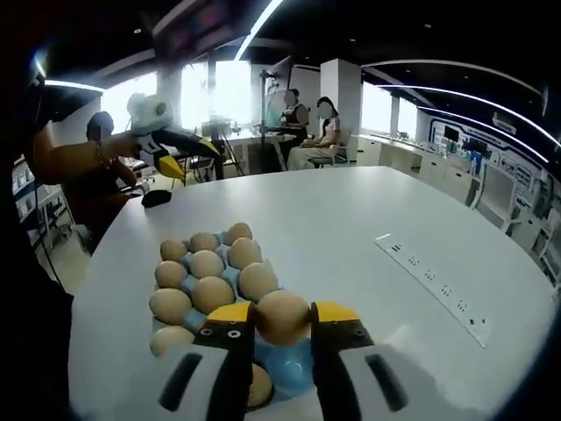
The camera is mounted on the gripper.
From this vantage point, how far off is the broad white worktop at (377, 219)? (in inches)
14.7
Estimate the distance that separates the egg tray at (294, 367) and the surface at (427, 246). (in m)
0.335
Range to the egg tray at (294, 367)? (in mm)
118
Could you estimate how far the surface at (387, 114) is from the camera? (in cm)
478.8
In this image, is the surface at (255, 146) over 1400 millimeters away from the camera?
Yes.
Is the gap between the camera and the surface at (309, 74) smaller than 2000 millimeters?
No.
